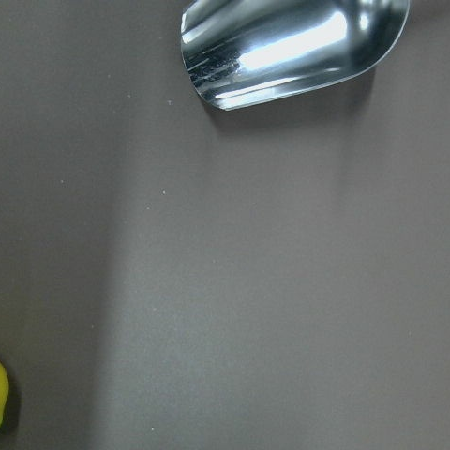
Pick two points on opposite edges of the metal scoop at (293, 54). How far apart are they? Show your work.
True size ≈ 13.2 cm
Edges: (183, 54), (385, 54)
Size in pixels = 385 − 183 = 202 px
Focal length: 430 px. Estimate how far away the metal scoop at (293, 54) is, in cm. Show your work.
Depth = focal length × true size / size in pixels = 430 × 13.2 / 202 = 28.1 cm
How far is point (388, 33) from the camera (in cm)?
27.3
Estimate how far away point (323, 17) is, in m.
0.277
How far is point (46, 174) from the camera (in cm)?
30.3
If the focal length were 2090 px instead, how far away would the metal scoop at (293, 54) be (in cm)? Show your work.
Depth = focal length × true size / size in pixels = 2090 × 13.2 / 202 = 136.6 cm
